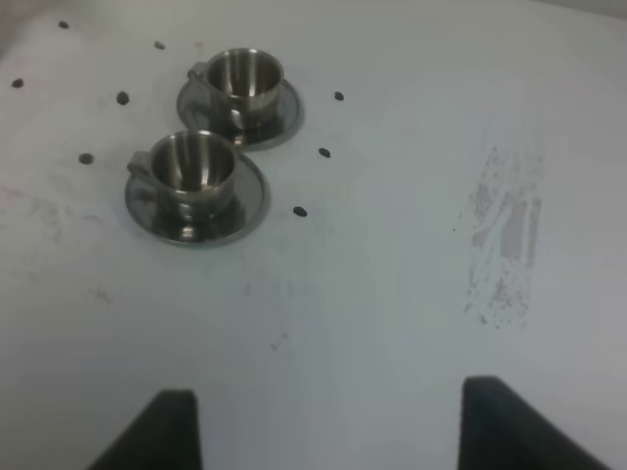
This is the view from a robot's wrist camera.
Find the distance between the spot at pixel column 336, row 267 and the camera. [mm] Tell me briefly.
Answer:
The distance from the camera to the spot at pixel column 336, row 267 is 447 millimeters.
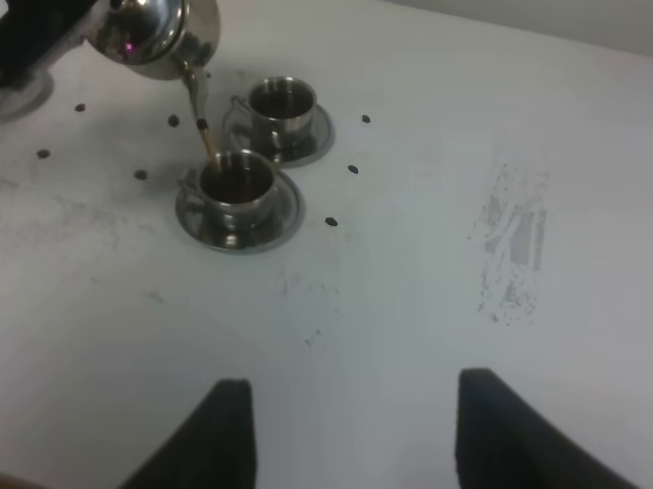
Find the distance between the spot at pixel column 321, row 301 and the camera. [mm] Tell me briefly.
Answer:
The distance from the camera to the spot at pixel column 321, row 301 is 427 millimeters.
